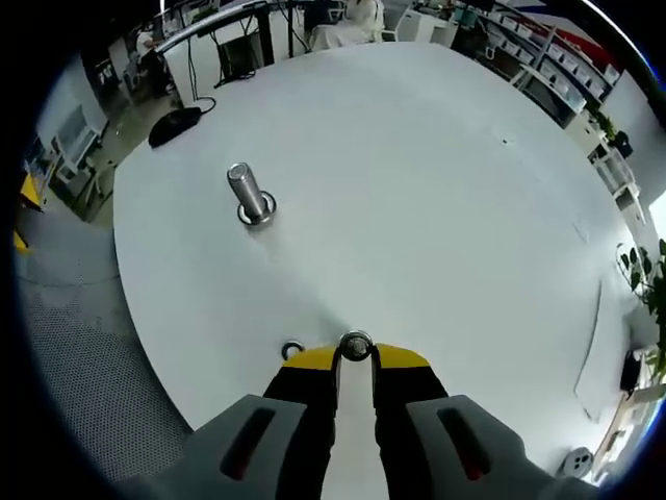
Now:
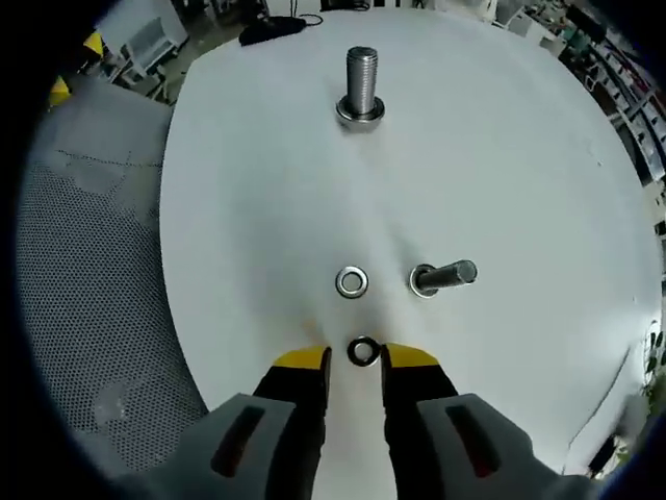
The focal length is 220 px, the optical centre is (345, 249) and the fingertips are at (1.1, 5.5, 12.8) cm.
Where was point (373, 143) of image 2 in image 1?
[275, 234]
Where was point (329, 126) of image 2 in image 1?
[238, 228]
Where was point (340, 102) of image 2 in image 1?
[239, 208]
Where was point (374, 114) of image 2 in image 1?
[268, 211]
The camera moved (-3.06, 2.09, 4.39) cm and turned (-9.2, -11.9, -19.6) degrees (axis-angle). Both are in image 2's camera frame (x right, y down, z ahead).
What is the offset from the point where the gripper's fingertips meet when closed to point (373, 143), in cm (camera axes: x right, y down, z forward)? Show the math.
Match in image 1: (275, 234)
Lens distortion: too large to triangulate
Estimated depth ≈ 14.8 cm
Right of the camera ≈ 2.0 cm
Down from the camera ≈ -7.8 cm
From the fingertips = (right, down, depth) − fingertips = (2.0, -7.8, 14.8) − (1.1, 5.5, 12.8) = (0.9, -13.3, 2.0) cm
Between the fingers? no
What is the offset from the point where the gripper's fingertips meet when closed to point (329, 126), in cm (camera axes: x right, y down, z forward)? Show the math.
Match in image 1: (238, 228)
Lens distortion: too large to triangulate
Estimated depth ≈ 15.3 cm
Right of the camera ≈ -1.3 cm
Down from the camera ≈ -9.6 cm
From the fingertips = (right, down, depth) − fingertips = (-1.3, -9.6, 15.3) − (1.1, 5.5, 12.8) = (-2.4, -15.1, 2.5) cm
Between the fingers? no
